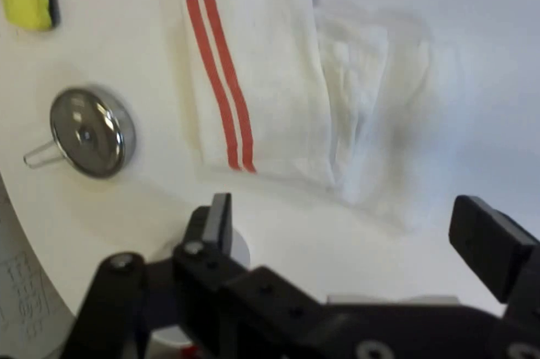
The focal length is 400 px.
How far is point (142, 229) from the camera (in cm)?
46.3
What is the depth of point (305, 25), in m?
0.293
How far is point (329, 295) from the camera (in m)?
0.385
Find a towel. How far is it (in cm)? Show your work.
Pixel: (260, 87)
Opposite edges: (195, 97), (325, 80)
Apparent size = √((325 − 195)² + (97 − 80)²) = 131 px
Physical size ≈ 11.2 cm
Depth = focal length × physical size / apparent size = 400 × 11.2 / 131 = 34.2 cm
